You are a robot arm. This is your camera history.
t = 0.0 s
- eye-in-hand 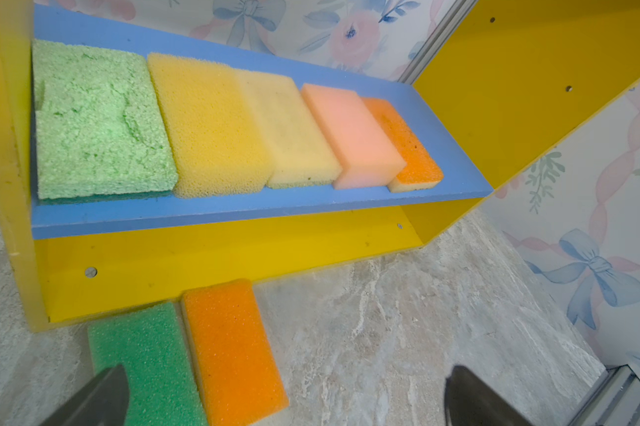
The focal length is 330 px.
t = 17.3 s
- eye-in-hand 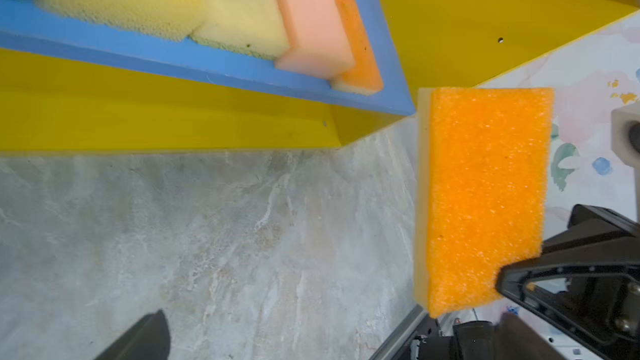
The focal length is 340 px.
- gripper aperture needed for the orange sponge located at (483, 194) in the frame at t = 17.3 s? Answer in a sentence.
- The breadth of the orange sponge located at (483, 194) in the frame at t = 17.3 s is about 0.074 m.
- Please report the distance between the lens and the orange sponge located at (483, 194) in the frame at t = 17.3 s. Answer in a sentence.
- The orange sponge located at (483, 194) in the frame at t = 17.3 s has a depth from the camera of 0.182 m.
